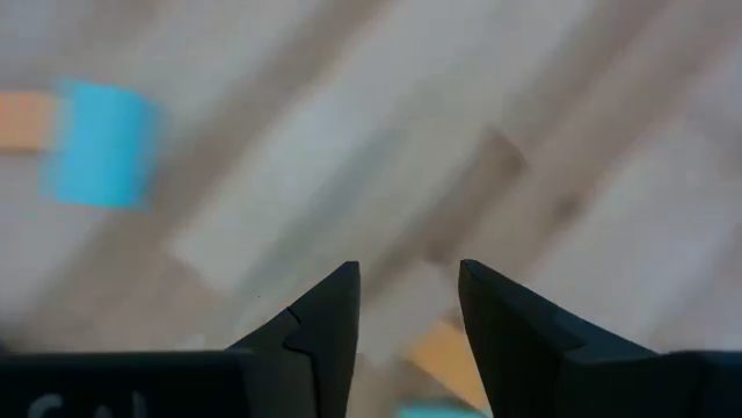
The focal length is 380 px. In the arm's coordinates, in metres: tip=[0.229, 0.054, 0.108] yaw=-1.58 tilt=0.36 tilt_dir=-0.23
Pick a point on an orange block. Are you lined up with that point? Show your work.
Orange block: at (27, 108)
Where the gripper would land: (375, 245)
Offset right in the image ≈ -0.187 m
Offset up in the image ≈ 0.076 m
Image right, in the arm's axes = (cos(yaw), sin(yaw)) = (cos(-1.58), sin(-1.58)) = (-0.009, -1.000)
Image up, in the arm's axes = (-sin(yaw), cos(yaw)) = (1.000, -0.009)
Move = offset right * image right + offset up * image up = -0.187 * (-0.009, -1.000) + 0.076 * (1.000, -0.009) = (0.078, 0.186) m
Target = tip + move = (0.229, 0.054) + (0.078, 0.186) = (0.307, 0.240) m
Length of the move = sqrt(0.078^2 + 0.186^2) = 0.202 m
Lined up (within 0.02 m)? 0.202 >= 0.02, so no
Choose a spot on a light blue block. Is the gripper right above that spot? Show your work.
Light blue block: at (107, 116)
Where the gripper would land: (375, 245)
Offset right in the image ≈ -0.138 m
Offset up in the image ≈ 0.069 m
Image right, in the arm's axes = (cos(yaw), sin(yaw)) = (cos(-1.58), sin(-1.58)) = (-0.009, -1.000)
Image up, in the arm's axes = (-sin(yaw), cos(yaw)) = (1.000, -0.009)
Move = offset right * image right + offset up * image up = -0.138 * (-0.009, -1.000) + 0.069 * (1.000, -0.009) = (0.070, 0.137) m
Target = tip + move = (0.229, 0.054) + (0.070, 0.137) = (0.299, 0.191) m
Length of the move = sqrt(0.070^2 + 0.137^2) = 0.154 m
Lined up (within 0.02 m)? 0.154 >= 0.02, so no
